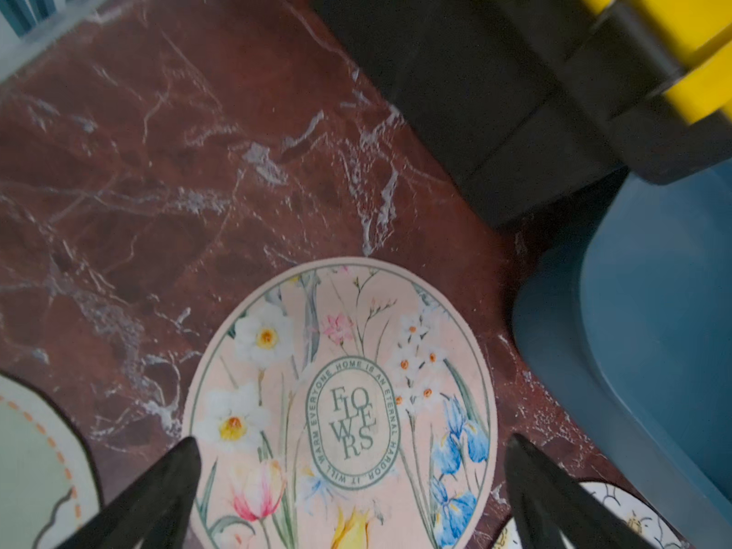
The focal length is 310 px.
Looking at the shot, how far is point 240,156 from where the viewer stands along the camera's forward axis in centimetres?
19.2

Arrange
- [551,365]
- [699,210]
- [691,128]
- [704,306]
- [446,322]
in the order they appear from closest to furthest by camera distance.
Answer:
[691,128]
[551,365]
[446,322]
[704,306]
[699,210]

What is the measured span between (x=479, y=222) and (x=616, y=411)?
13.0 centimetres

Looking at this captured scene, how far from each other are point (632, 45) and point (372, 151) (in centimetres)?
14.4

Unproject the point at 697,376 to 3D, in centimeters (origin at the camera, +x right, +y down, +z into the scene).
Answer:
(24.7, 7.1, 24.2)

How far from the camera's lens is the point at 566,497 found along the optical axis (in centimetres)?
7.1

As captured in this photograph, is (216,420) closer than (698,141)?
No

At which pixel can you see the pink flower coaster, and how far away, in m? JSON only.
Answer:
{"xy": [340, 404], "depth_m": 0.177}

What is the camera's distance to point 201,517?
0.147m

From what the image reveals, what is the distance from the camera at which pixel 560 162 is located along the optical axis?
155mm

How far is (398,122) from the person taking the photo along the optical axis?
22.9cm

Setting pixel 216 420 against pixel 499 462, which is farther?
pixel 499 462

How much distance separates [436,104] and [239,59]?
0.448 feet

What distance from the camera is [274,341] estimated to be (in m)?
0.174

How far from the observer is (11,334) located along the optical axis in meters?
0.142

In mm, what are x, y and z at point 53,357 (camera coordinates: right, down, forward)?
(-155, 38, 144)

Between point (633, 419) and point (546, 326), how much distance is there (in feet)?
0.162

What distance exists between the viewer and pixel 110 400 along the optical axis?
0.147 meters
